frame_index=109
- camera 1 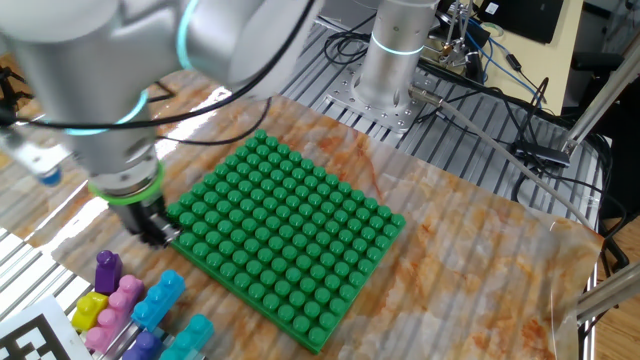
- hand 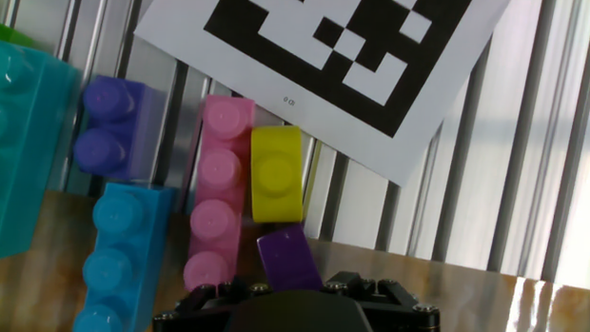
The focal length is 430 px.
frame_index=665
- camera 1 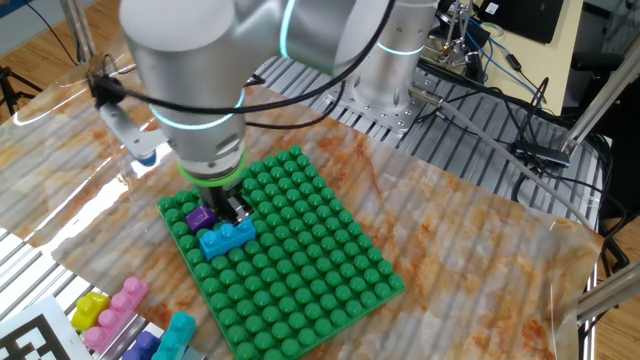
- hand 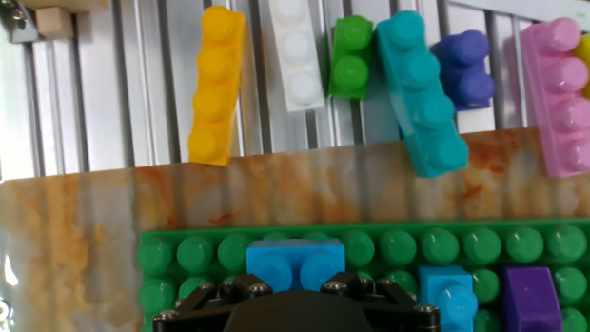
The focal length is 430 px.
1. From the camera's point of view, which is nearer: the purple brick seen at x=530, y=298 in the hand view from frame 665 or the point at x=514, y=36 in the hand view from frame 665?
The purple brick seen at x=530, y=298 in the hand view from frame 665 is nearer the lens.
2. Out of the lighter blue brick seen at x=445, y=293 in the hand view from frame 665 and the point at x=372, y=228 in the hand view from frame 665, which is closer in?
It looks like the lighter blue brick seen at x=445, y=293 in the hand view from frame 665 is nearer.
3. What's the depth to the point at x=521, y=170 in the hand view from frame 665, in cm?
Roughly 36.8cm.
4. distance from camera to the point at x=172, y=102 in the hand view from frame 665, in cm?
About 38.0cm from the camera.
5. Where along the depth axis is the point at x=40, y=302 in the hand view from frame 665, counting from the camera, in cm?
Close to 38.2cm.
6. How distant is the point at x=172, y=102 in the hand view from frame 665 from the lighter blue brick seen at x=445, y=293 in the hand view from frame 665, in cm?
Roughly 26.9cm.
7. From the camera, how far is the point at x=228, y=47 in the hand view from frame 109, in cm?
Around 29.5cm.
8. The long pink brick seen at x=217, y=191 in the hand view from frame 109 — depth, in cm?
Roughly 26.6cm.
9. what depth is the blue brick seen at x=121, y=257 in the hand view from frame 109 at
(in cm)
Roughly 23.8cm.
